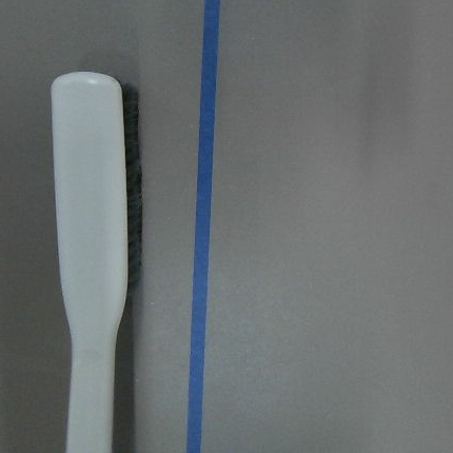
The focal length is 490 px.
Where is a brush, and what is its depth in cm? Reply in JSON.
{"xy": [96, 150], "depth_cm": 28.3}
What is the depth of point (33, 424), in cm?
33.4
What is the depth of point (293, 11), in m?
0.32
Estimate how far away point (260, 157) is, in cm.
33.0
